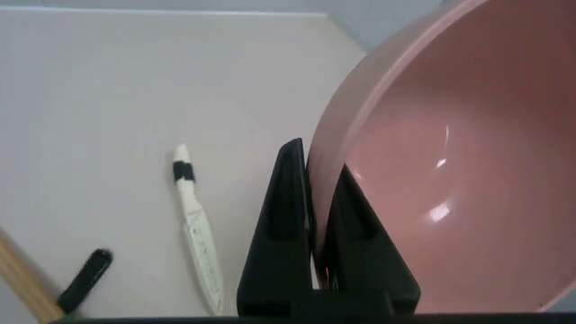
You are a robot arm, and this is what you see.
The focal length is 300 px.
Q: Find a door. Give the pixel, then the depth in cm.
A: door not found
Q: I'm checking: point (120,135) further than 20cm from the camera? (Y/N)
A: Y
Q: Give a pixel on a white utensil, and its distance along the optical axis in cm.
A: (198,229), 30.9cm
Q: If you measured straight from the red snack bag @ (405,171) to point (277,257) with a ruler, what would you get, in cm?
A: not in the image
